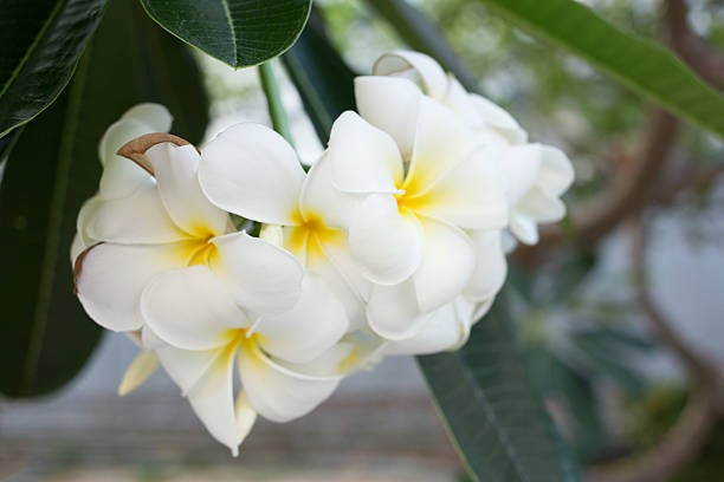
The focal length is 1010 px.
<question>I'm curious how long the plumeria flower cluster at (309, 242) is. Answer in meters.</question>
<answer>0.173</answer>
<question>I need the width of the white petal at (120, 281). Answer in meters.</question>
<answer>0.031</answer>
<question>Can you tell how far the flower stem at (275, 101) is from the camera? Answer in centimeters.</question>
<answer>40.4</answer>
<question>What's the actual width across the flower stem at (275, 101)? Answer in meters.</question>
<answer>0.006</answer>
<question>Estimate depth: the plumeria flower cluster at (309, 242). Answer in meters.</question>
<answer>0.350</answer>
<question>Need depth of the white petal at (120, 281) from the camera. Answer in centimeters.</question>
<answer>34.3</answer>
